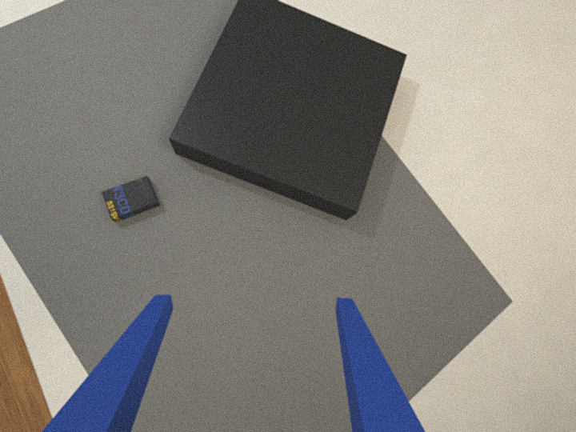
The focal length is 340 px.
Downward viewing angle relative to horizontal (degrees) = 75
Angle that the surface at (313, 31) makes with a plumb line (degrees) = 90
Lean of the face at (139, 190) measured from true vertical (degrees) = 90
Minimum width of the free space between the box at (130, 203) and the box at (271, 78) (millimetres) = 43
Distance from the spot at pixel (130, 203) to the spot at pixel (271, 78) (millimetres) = 217
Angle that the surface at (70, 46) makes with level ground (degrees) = 0
